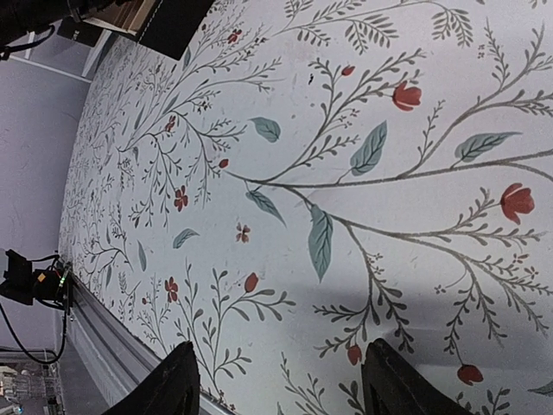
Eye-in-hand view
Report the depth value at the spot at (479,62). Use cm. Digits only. 8.2
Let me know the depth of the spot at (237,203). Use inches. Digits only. 6.1
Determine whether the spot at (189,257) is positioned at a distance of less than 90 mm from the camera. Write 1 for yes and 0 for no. 0
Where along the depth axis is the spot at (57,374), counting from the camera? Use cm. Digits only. 58.7
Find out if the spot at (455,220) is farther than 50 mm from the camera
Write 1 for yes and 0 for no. 1
